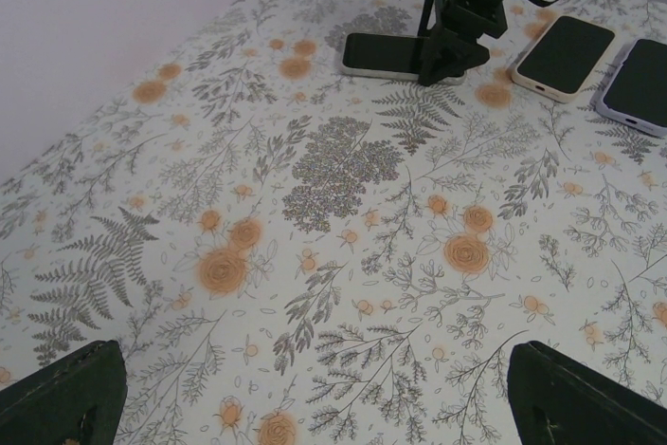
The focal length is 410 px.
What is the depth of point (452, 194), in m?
0.404
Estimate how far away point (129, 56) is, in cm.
49.0
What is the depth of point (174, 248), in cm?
38.3
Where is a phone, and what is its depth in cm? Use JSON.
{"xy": [557, 64], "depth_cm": 48.0}
